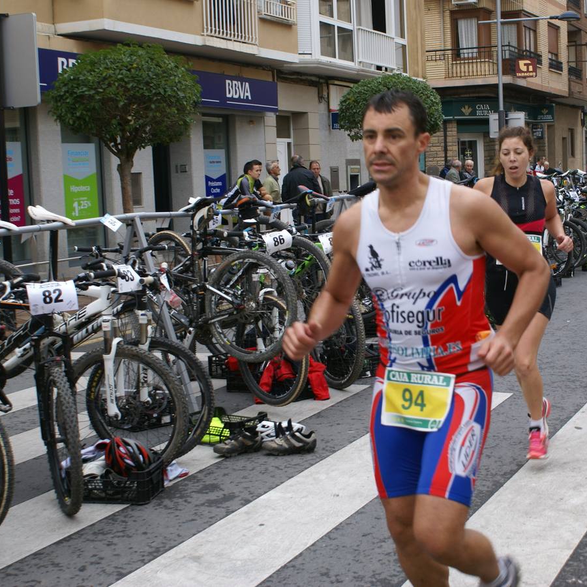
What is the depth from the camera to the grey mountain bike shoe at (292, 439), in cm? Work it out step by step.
Edges: (262, 443), (316, 439)
True size parallel to the image plane ≈ 33.4 cm
Apparent size = √((316 − 262)² + (443 − 439)²) = 54 px
Focal length ≈ 1000 px
Depth = focal length × true size / apparent size = 1000 × 33.4 / 54 = 618.5 cm
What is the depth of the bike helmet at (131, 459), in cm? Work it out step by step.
Edges: (103, 457), (153, 457)
True size parallel to the image plane ≈ 26.3 cm
Apparent size = 153 − 103 = 50 px
Depth = focal length × true size / apparent size = 1000 × 26.3 / 50 = 526.0 cm
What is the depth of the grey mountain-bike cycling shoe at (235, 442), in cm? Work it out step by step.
Edges: (214, 453), (259, 434)
True size parallel to the image plane ≈ 29.8 cm
Apparent size = √((259 − 214)² + (453 − 434)²) = 49 px
Depth = focal length × true size / apparent size = 1000 × 29.8 / 49 = 608.2 cm
